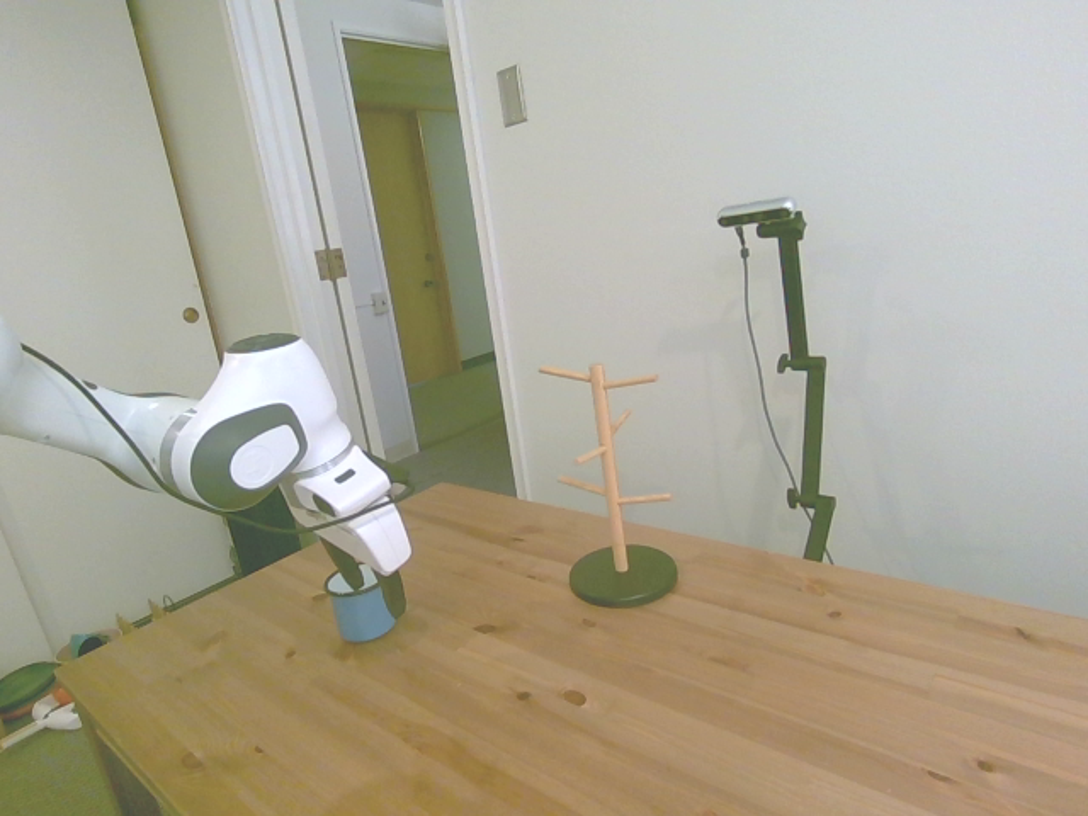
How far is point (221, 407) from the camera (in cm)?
59.3
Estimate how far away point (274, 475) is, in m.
0.609
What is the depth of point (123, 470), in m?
0.623
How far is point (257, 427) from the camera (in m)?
0.591
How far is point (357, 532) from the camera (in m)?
0.663
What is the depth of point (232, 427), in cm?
58.1
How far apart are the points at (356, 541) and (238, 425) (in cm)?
18.2
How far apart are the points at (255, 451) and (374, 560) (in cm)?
16.6
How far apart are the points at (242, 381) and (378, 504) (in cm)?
17.7
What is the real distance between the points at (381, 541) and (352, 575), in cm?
17.9
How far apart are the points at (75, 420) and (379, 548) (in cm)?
28.8
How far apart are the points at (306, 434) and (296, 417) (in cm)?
2.3
